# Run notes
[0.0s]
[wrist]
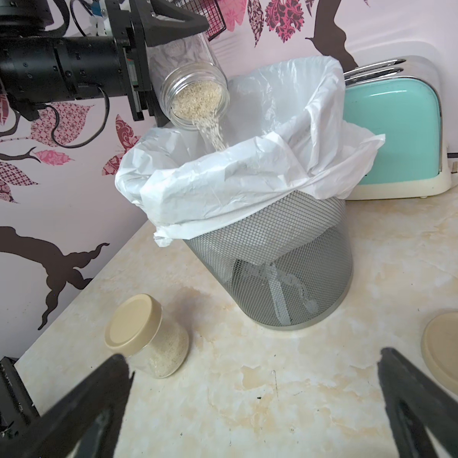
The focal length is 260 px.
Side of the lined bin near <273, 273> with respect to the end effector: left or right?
Pretty sure it's right.
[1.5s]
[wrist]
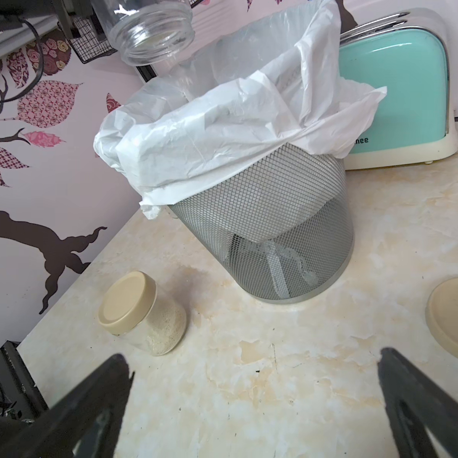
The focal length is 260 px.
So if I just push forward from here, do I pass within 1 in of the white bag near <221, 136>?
no
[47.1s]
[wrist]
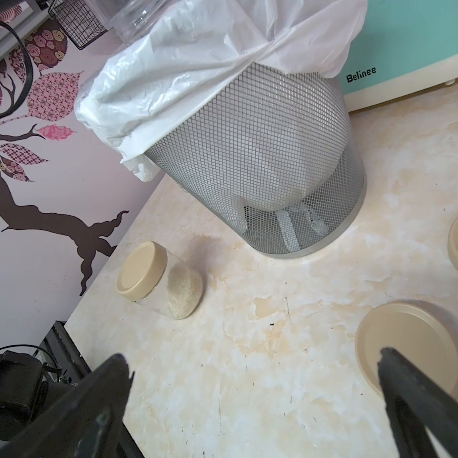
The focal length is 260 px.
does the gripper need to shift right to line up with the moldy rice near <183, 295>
no
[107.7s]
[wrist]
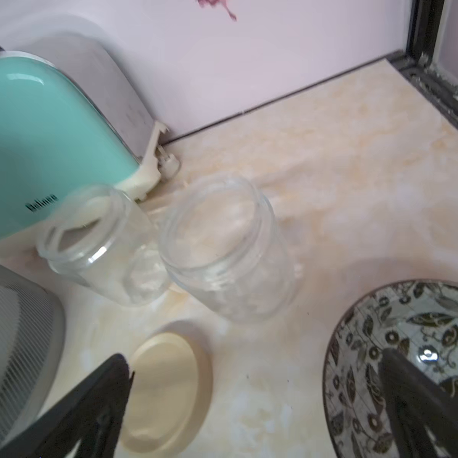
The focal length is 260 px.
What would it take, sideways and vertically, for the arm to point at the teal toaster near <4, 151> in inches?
Shift it 11 in left and 1 in up.
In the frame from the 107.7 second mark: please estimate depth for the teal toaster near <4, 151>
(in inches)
Estimated at 12 in.
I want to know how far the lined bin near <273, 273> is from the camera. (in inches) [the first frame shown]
12 in, roughly.
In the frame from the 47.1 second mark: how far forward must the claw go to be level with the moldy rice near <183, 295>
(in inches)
10 in.
